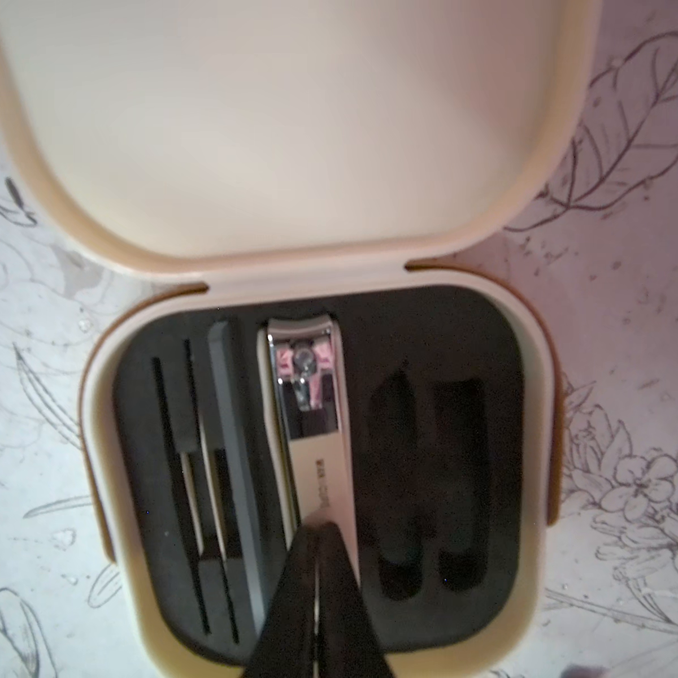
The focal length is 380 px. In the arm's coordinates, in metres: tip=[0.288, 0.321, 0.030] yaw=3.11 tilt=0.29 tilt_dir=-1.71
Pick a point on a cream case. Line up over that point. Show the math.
Cream case: pixel (536, 411)
Going straight down, the gripper lands at: (318, 504)
Error right in the image ~ 0.051 m
Error up in the image ~ 0.034 m
Image right, in the arm's axes = (cos(yaw), sin(yaw)) = (cos(3.11), sin(3.11)) = (-1.000, 0.032)
Image up, in the arm's axes = (-sin(yaw), cos(yaw)) = (-0.032, -1.000)
Move = error right * image right + error up * image up = 0.051 * (-1.000, 0.032) + 0.034 * (-0.032, -1.000) = (-0.052, -0.032) m
New position = tip + move = (0.288, 0.321) + (-0.052, -0.032) = (0.236, 0.289) m
Length of the move = sqrt((-0.052)**2 + (-0.032)**2) = 0.061 m
Lined up before the move (within 0.02 m)? 0.061 >= 0.02, so no
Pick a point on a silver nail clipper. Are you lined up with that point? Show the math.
Silver nail clipper: pixel (310, 411)
Going straight down, the gripper lands at: (318, 504)
Error right in the image ~ -0.003 m
Error up in the image ~ 0.035 m
Image right, in the arm's axes = (cos(yaw), sin(yaw)) = (cos(3.11), sin(3.11)) = (-1.000, 0.032)
Image up, in the arm's axes = (-sin(yaw), cos(yaw)) = (-0.032, -1.000)
Move = error right * image right + error up * image up = -0.003 * (-1.000, 0.032) + 0.035 * (-0.032, -1.000) = (0.002, -0.035) m
New position = tip + move = (0.288, 0.321) + (0.002, -0.035) = (0.290, 0.286) m
Length of the move = sqrt(0.002**2 + (-0.035)**2) = 0.035 m
Lined up (within 0.02 m)? 0.035 >= 0.02, so no
